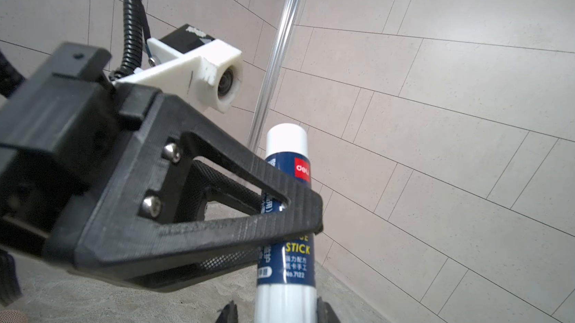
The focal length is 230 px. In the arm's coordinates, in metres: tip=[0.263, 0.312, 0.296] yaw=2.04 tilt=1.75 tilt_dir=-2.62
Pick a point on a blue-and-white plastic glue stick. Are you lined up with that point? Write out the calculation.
Blue-and-white plastic glue stick: pixel (286, 270)
Where the gripper would land if it went straight down: (273, 317)
Error right in the image ≈ -0.001 m
Error up in the image ≈ 0.002 m
Image right, in the arm's axes = (cos(yaw), sin(yaw)) = (cos(2.04), sin(2.04)) = (-0.452, 0.892)
Image up, in the arm's axes = (-sin(yaw), cos(yaw)) = (-0.892, -0.452)
Move = error right × image right + error up × image up = -0.001 × (-0.452, 0.892) + 0.002 × (-0.892, -0.452) = (-0.001, -0.002) m
Target = tip + move = (0.263, 0.312) + (-0.001, -0.002) = (0.262, 0.310) m
Length of the move = √((-0.001)² + (-0.002)²) = 0.002 m
Lined up (within 0.02 m)? 0.002 < 0.02, so yes
